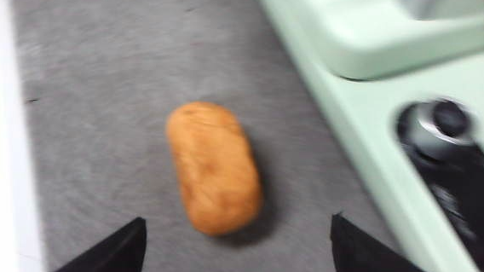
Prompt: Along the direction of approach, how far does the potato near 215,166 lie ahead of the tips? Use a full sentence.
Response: To be level with the potato near 215,166, the gripper must still advance 0.104 metres.

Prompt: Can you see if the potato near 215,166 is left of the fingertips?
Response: Yes

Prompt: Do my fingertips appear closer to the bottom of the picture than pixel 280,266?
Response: No.

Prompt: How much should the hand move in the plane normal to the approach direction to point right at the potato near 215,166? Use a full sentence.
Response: The in-plane displacement from the gripper axis to the potato near 215,166 amounts to 0.014 metres to the left and 0.028 metres down.

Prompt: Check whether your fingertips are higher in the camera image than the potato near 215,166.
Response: No.

